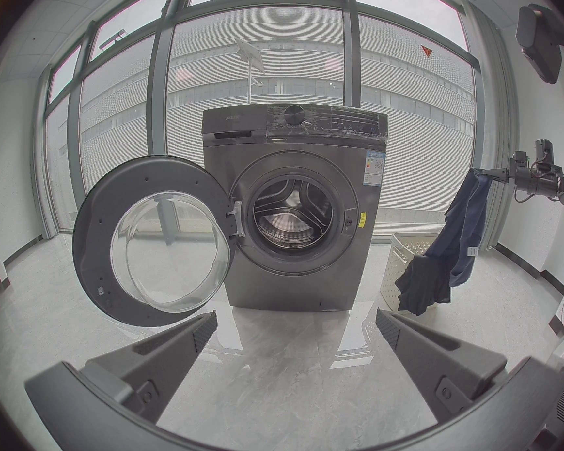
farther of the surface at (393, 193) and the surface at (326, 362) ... the surface at (393, 193)
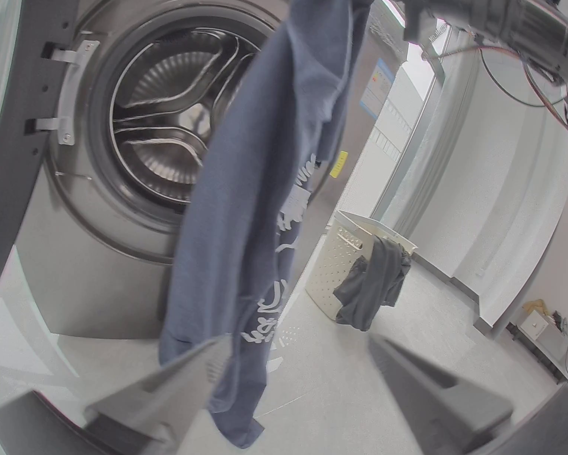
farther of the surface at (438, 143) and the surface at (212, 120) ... the surface at (438, 143)
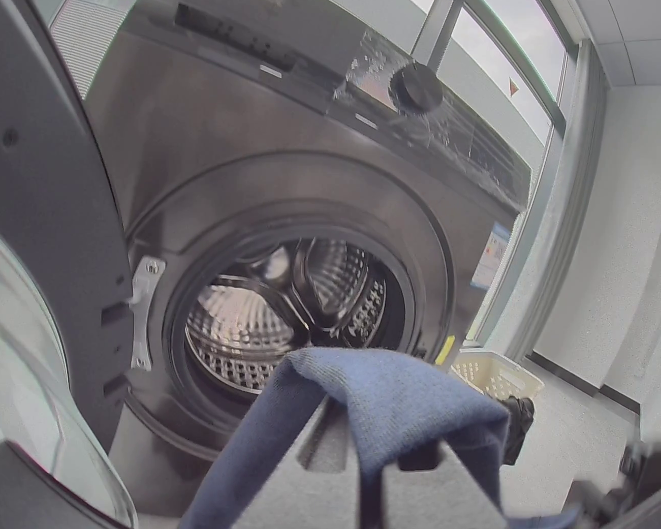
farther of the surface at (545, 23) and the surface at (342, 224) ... the surface at (545, 23)
